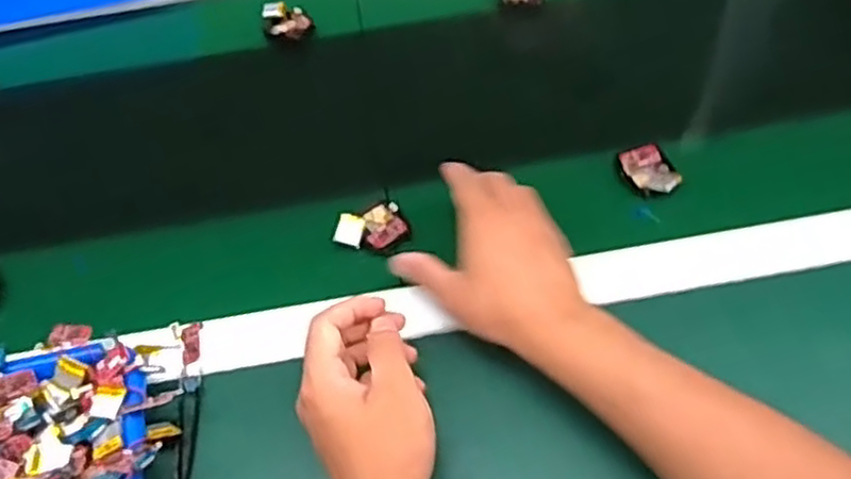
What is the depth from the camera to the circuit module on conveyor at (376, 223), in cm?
57.1
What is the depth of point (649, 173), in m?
0.576
